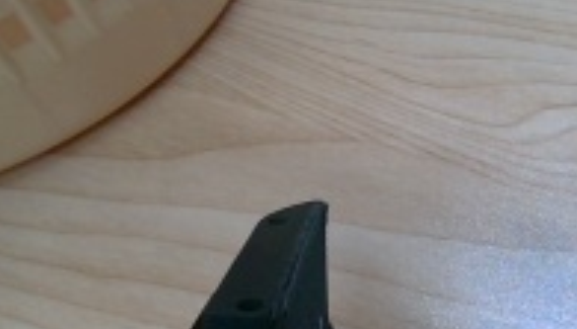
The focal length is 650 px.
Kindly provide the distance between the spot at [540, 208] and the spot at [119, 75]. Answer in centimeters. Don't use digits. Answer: ten centimetres
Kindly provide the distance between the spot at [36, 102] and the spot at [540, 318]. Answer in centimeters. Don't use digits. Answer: twelve centimetres
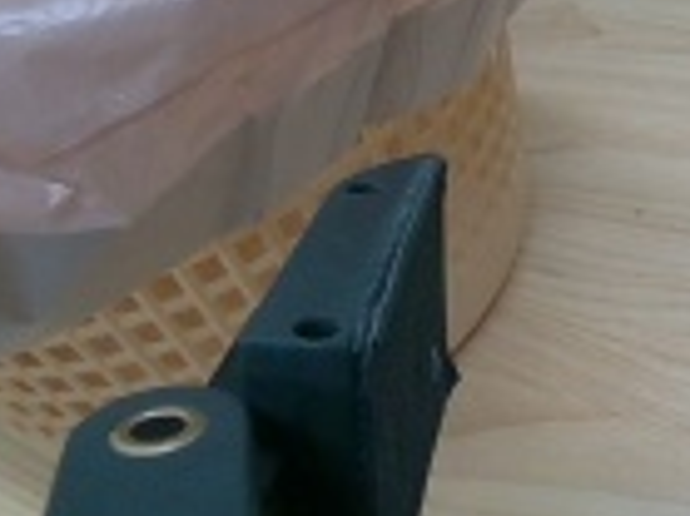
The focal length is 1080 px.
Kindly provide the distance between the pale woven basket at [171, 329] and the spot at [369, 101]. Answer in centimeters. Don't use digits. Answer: ten centimetres
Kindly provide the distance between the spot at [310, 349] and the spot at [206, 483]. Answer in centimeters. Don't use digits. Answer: one centimetre
